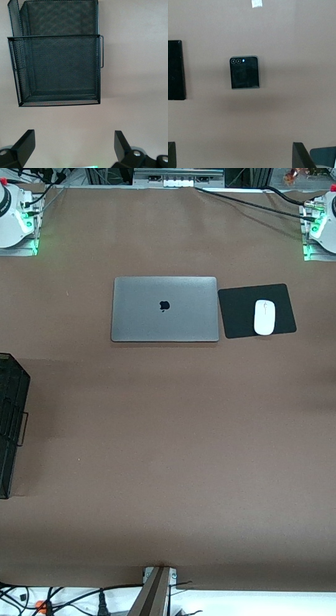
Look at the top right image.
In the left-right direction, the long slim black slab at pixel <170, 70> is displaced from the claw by 186 mm to the left.
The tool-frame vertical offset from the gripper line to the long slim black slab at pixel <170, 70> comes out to 37 mm up.
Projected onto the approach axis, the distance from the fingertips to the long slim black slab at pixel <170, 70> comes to 345 mm.
